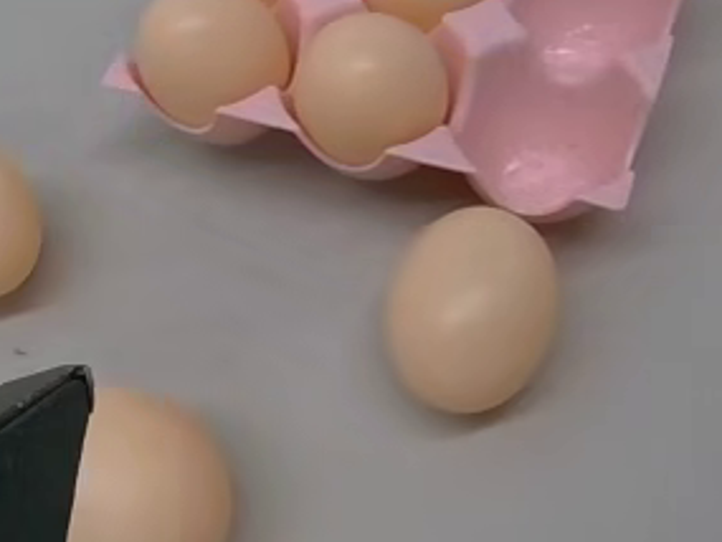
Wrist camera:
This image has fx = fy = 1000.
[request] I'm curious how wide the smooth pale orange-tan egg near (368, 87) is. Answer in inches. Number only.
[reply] 1.4
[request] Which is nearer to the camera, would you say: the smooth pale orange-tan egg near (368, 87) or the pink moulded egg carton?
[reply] smooth pale orange-tan egg
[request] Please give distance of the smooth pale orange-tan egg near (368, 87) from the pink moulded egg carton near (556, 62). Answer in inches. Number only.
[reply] 2.7
